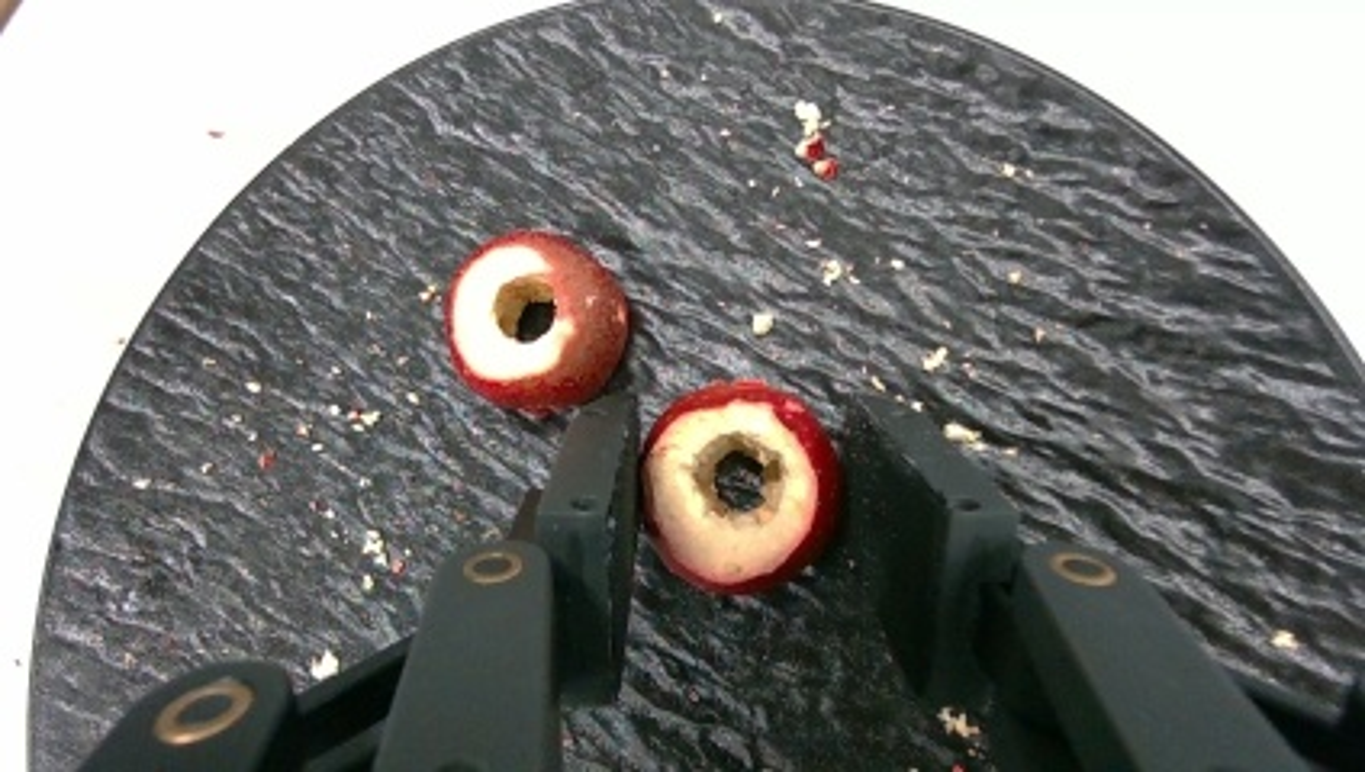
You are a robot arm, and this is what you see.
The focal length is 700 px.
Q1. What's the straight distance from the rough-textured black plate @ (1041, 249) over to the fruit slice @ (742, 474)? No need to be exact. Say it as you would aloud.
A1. Six centimetres

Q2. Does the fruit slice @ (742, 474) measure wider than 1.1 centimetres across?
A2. Yes

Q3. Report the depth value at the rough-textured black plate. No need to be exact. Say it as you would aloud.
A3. Eleven centimetres

